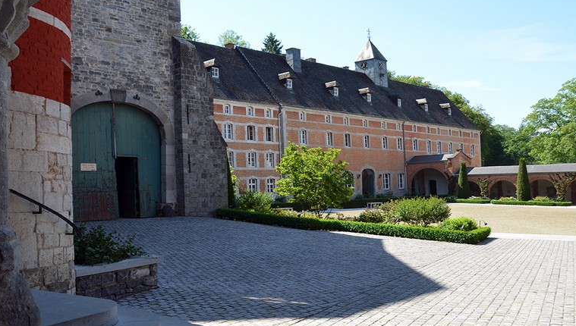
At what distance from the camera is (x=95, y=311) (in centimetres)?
459

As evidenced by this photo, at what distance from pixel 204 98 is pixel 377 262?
1015 centimetres

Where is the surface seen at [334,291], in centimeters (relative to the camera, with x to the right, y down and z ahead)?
(74, 205, 837)

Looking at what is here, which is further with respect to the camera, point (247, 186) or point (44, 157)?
point (247, 186)

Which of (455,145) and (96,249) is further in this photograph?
(455,145)

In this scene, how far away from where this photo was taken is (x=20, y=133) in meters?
6.37

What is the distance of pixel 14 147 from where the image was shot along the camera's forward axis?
247 inches

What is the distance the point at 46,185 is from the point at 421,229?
39.5ft

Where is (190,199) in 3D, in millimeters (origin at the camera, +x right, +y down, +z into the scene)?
(-3434, 1300, 18425)

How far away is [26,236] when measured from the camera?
20.8 feet

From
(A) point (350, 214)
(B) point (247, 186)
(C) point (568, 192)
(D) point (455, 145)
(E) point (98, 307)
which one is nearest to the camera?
(E) point (98, 307)

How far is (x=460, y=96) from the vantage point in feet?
205

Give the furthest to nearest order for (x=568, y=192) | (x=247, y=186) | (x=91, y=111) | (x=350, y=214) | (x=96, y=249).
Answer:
(x=568, y=192) > (x=247, y=186) > (x=350, y=214) > (x=91, y=111) > (x=96, y=249)

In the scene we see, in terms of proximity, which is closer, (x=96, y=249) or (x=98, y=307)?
(x=98, y=307)

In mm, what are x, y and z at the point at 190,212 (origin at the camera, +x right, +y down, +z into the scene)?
(-3458, 1754, 18406)

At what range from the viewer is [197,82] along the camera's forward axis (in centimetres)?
1883

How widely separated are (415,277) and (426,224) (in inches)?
372

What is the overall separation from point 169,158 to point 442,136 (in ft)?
127

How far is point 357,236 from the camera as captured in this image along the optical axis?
640 inches

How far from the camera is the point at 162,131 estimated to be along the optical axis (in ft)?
59.8

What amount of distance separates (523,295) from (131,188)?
13137 millimetres

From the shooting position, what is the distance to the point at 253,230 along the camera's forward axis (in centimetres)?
1590

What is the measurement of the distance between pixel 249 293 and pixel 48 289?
295cm
